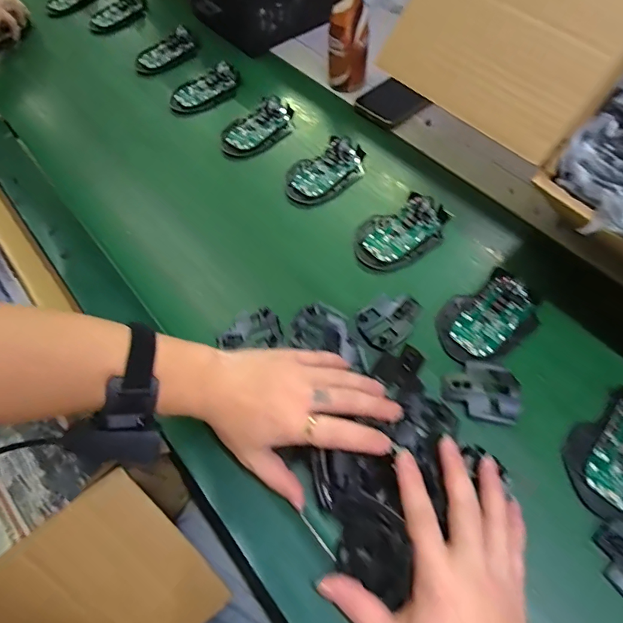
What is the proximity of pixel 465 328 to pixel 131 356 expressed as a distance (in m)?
0.31

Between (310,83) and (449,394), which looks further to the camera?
(310,83)

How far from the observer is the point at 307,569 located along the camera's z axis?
352 millimetres

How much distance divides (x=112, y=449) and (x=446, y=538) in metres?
0.26

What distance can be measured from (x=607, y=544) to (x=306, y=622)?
0.24 m

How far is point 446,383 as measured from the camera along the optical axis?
0.41 metres

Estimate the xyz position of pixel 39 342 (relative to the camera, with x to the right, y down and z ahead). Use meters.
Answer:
(-0.173, 0.019, 0.272)

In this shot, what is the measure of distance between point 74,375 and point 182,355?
0.254 ft

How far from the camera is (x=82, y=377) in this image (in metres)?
0.29

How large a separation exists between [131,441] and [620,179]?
1.482 ft

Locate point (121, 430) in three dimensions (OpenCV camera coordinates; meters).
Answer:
(-0.146, 0.091, 0.332)

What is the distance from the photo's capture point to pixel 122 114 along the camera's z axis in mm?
667

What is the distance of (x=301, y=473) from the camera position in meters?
0.38

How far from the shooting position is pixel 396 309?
44.9 centimetres

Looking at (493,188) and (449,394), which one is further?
(493,188)

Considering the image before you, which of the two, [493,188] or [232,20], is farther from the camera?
[232,20]

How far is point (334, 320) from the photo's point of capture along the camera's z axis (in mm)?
438

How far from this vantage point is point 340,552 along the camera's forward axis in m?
0.35

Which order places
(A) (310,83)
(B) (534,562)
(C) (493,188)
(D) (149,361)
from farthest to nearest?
(A) (310,83), (B) (534,562), (C) (493,188), (D) (149,361)

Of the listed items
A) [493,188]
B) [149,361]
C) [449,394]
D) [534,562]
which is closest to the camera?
[149,361]

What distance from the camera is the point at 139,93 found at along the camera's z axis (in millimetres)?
680

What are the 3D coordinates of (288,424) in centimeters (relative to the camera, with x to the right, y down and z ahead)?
(-1.7, 8.6, 33.4)

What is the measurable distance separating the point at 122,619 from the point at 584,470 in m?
0.41
